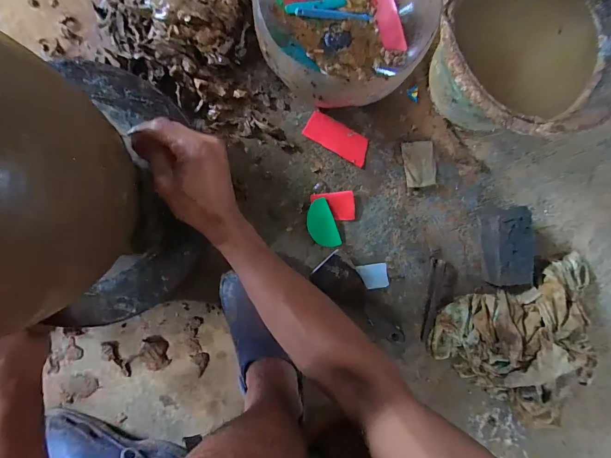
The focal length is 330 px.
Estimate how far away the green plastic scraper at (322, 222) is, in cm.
55.2
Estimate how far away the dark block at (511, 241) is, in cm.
54.6
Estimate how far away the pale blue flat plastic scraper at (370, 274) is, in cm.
55.7
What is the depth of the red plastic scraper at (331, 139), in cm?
55.2
